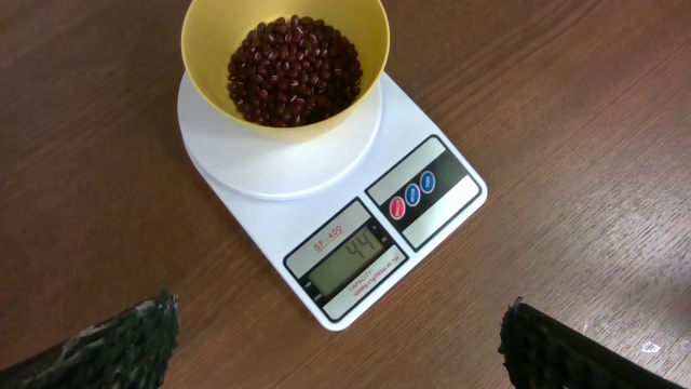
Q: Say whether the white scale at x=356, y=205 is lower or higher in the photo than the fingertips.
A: higher
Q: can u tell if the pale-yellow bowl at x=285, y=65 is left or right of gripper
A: left
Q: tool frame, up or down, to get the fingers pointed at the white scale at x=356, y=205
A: down
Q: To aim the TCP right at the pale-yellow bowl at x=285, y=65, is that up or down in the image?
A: up
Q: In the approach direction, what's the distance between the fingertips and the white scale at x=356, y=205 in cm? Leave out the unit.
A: 14.4
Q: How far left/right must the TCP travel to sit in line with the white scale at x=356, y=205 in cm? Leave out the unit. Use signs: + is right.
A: 0.8
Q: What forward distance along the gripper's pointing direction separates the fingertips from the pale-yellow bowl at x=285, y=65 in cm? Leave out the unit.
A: 17.6
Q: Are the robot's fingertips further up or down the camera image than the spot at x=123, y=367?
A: up
